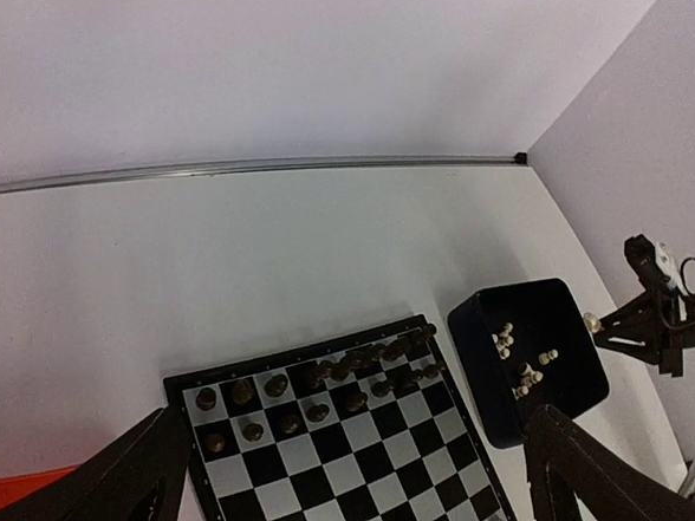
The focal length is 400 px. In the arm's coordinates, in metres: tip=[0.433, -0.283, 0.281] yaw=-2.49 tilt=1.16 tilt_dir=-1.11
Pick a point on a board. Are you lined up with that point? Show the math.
Board: pixel (404, 456)
Going straight down, the gripper lands at: (228, 477)
Error right in the image ≈ 0.161 m
Error up in the image ≈ 0.031 m
Image right, in the arm's axes = (cos(yaw), sin(yaw)) = (cos(-2.49), sin(-2.49)) = (-0.795, -0.606)
Image up, in the arm's axes = (-sin(yaw), cos(yaw)) = (0.606, -0.795)
Move = error right × image right + error up × image up = 0.161 × (-0.795, -0.606) + 0.031 × (0.606, -0.795) = (-0.109, -0.122) m
New position = tip + move = (0.433, -0.283) + (-0.109, -0.122) = (0.324, -0.405) m
Length of the move = √((-0.109)² + (-0.122)²) = 0.164 m
Lined up (within 0.02 m)? 0.164 ≥ 0.02, so no
